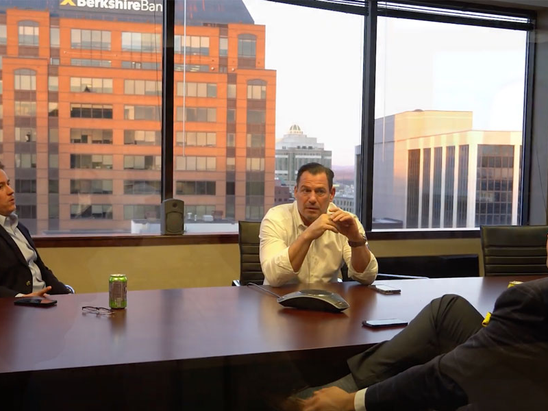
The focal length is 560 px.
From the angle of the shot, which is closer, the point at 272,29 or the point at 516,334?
the point at 516,334

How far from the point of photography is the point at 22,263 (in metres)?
2.77

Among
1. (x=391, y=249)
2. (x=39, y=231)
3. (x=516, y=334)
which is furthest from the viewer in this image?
(x=391, y=249)

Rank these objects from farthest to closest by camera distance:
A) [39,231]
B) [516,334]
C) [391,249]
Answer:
1. [391,249]
2. [39,231]
3. [516,334]

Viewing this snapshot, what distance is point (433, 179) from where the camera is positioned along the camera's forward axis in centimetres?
525

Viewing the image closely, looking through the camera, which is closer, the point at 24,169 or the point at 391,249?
the point at 24,169

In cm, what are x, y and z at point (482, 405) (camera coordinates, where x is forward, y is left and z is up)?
(136, -51, -49)

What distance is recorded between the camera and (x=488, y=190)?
5.01 metres

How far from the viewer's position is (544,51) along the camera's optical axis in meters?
4.61

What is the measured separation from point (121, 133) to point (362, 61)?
219cm

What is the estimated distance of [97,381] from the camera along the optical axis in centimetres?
148

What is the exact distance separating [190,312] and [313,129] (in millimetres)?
3171

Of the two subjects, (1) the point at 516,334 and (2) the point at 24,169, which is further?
(2) the point at 24,169

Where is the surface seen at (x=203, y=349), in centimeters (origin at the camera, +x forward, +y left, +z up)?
(159, 20, -41)

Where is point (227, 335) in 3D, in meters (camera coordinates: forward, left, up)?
(1.73, 0.14, -0.40)

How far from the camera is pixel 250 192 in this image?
4830 mm

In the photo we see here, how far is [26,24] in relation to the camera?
4236 mm

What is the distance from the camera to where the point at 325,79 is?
16.1 feet

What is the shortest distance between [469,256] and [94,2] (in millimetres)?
3862

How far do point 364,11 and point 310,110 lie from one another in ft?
3.26

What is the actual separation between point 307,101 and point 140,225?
177 centimetres

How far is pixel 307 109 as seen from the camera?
4.90 metres

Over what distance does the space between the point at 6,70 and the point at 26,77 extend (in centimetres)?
14
